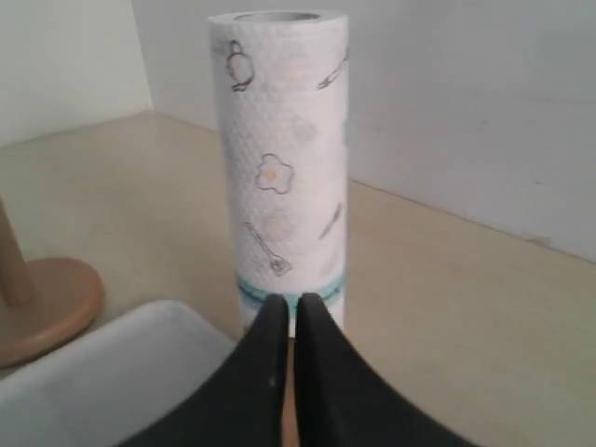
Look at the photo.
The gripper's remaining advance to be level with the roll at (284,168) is 14 cm.
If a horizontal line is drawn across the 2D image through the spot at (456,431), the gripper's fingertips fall above it.
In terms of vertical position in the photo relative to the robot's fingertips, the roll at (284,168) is further up.
